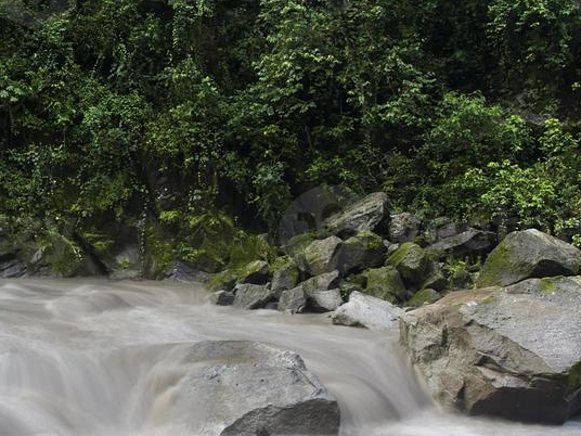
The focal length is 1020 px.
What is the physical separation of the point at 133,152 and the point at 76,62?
1553 millimetres

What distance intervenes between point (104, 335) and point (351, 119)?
16.8 ft

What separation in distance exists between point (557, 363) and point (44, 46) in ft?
25.5

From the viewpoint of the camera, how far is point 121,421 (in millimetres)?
6681

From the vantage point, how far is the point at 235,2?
43.5ft

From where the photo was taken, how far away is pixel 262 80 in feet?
40.3

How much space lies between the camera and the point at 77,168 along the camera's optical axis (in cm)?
1160

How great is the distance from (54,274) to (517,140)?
5373mm

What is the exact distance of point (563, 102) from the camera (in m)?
13.2

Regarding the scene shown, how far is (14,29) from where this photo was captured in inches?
490

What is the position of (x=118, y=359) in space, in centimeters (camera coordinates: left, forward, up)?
(126, 739, -104)

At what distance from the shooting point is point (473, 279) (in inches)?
396

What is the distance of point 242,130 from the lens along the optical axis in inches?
477

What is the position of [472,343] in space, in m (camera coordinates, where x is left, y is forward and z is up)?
(-1.20, 7.22, -0.86)

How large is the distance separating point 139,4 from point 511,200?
506 cm

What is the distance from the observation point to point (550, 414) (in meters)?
7.05

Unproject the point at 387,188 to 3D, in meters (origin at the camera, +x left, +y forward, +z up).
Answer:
(-1.07, 12.04, 0.33)

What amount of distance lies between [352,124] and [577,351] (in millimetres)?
5810
